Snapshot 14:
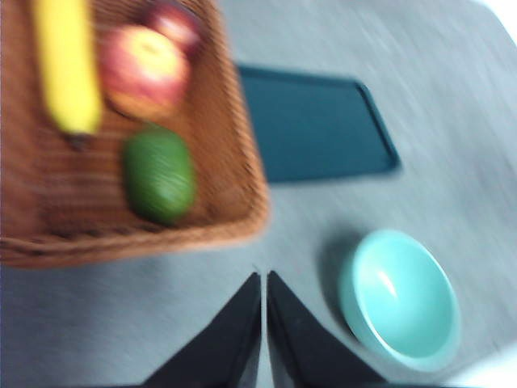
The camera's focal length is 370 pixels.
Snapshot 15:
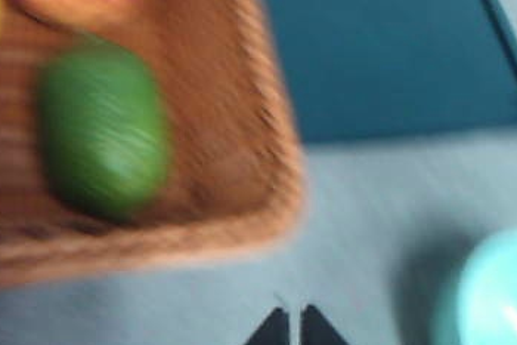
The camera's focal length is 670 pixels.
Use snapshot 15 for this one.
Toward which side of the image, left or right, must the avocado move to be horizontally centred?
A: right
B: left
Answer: A
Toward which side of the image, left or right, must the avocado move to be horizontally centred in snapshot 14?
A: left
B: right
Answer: B
